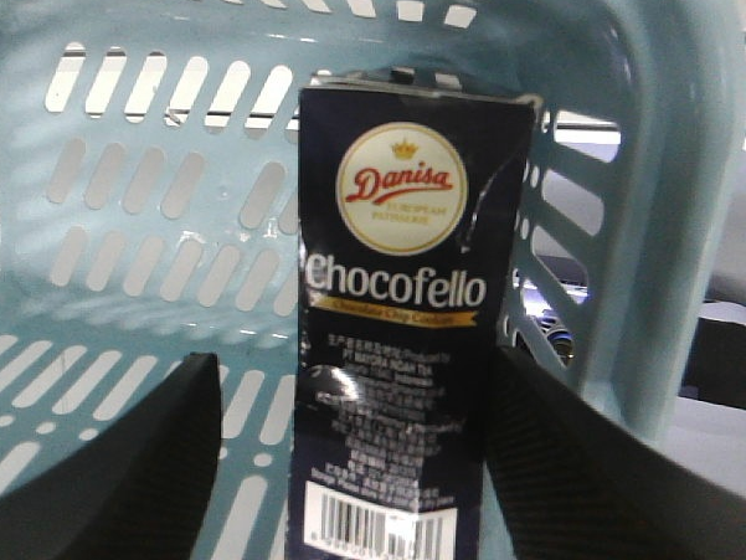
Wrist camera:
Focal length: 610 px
**Question:** What lateral correction lines the TCP up with the basket at (123, 94)?
[A] left: 9.4 centimeters
[B] right: 9.4 centimeters
**Answer:** [A] left: 9.4 centimeters

**Question:** In the approach direction, what's the distance between the fingertips and the basket at (123, 94)?
[A] 11.4 centimeters
[B] 16.7 centimeters
[C] 7.8 centimeters
[D] 5.3 centimeters
**Answer:** [B] 16.7 centimeters

